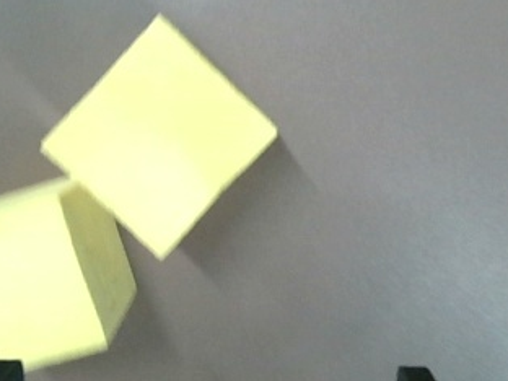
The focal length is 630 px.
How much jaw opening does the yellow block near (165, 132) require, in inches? 2.3
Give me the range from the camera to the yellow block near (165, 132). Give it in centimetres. 22.6
